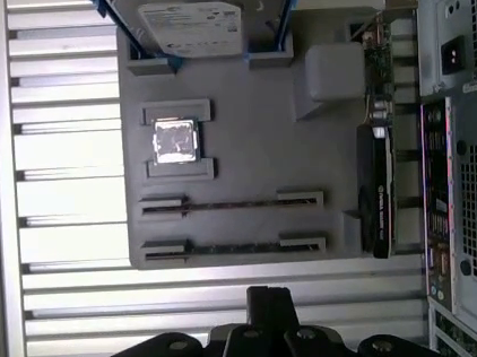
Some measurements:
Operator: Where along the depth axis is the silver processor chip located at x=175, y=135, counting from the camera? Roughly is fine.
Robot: Along the camera's viewing axis, the silver processor chip located at x=175, y=135 is 35 centimetres out.
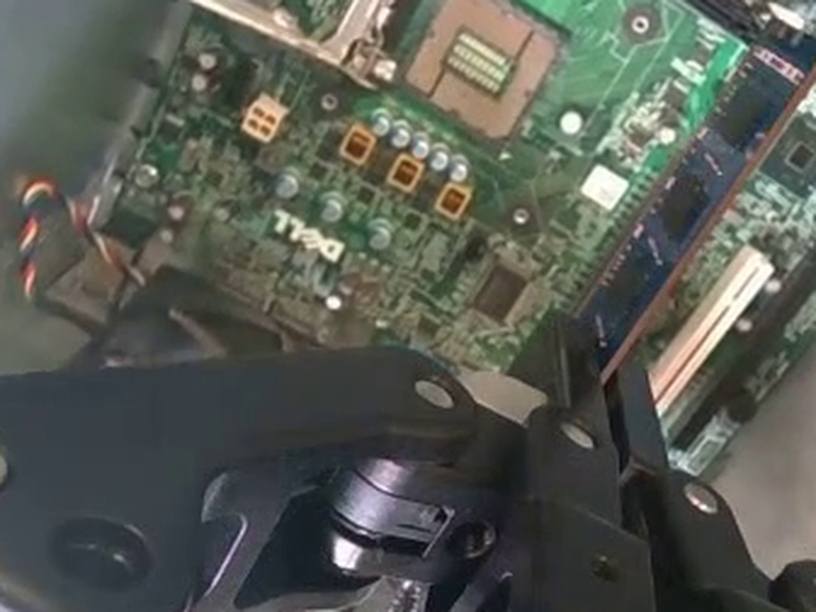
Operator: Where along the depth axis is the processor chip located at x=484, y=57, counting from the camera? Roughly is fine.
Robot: Along the camera's viewing axis, the processor chip located at x=484, y=57 is 31 centimetres out.
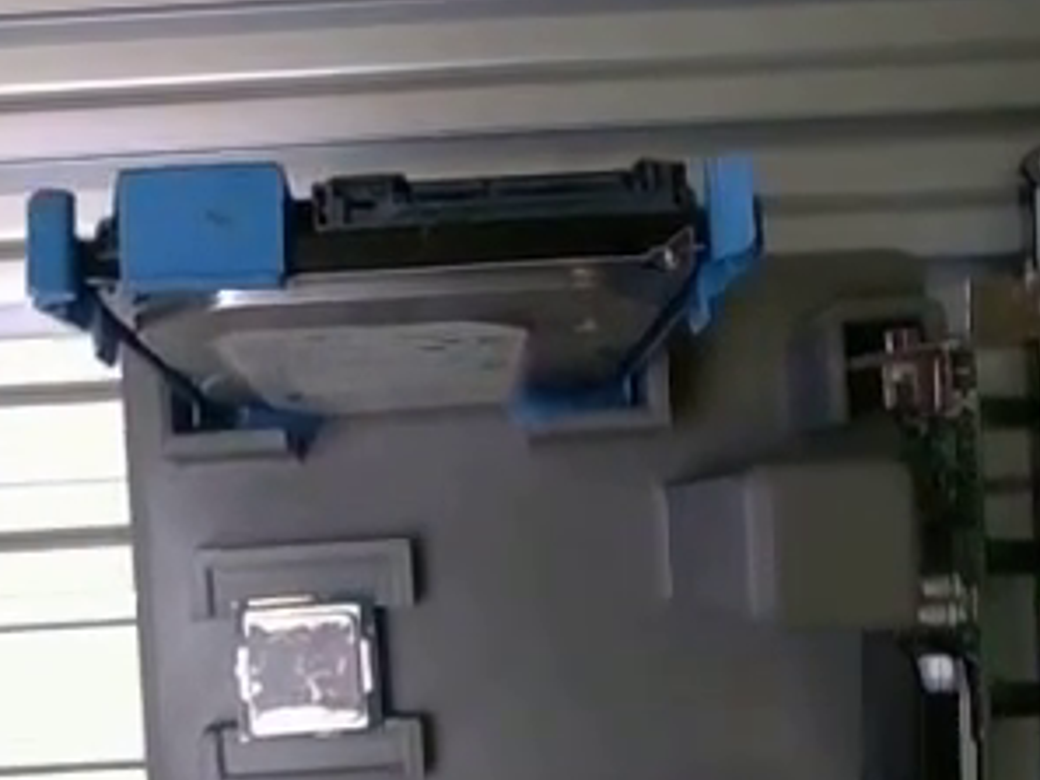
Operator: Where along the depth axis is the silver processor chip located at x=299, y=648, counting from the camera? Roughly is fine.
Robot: Along the camera's viewing axis, the silver processor chip located at x=299, y=648 is 36 centimetres out.
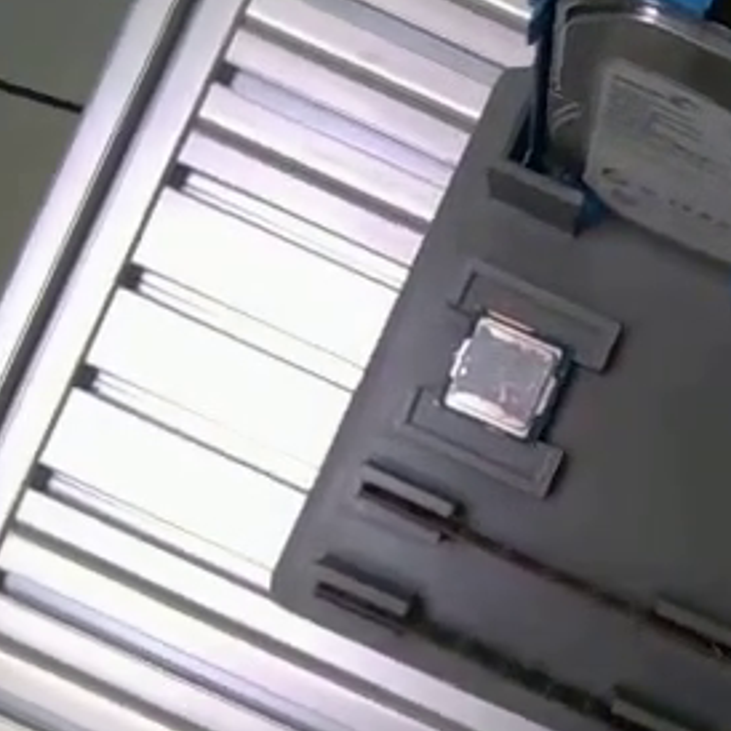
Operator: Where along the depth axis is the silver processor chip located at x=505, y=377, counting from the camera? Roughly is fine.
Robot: Along the camera's viewing axis, the silver processor chip located at x=505, y=377 is 35 centimetres out.
